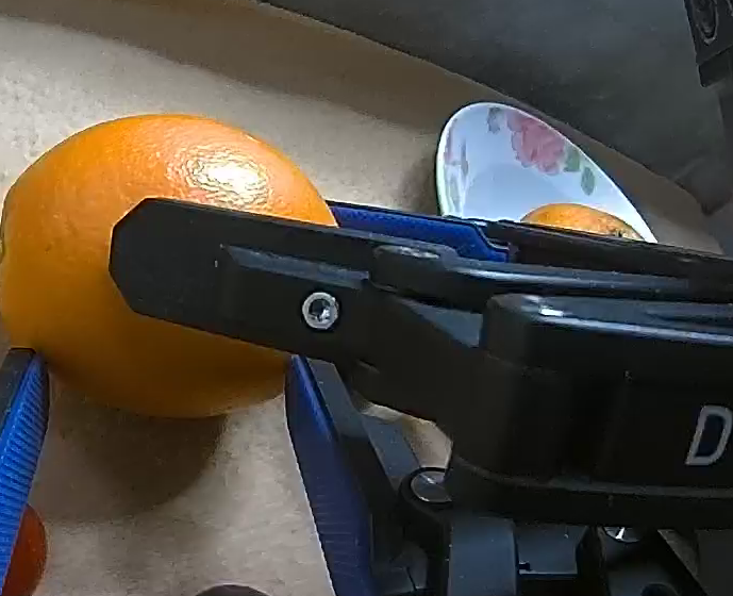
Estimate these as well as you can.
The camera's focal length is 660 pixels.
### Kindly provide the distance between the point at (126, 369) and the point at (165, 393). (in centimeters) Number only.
1.0

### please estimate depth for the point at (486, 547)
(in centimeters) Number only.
7.8

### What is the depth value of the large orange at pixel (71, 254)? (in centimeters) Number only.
10.8

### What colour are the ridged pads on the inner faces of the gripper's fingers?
The ridged pads are blue.

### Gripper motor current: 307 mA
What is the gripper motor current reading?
307 mA

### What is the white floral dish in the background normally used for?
It is normally used for holding or serving food.

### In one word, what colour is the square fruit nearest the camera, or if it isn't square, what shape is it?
Round

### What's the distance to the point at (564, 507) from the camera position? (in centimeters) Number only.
6.2

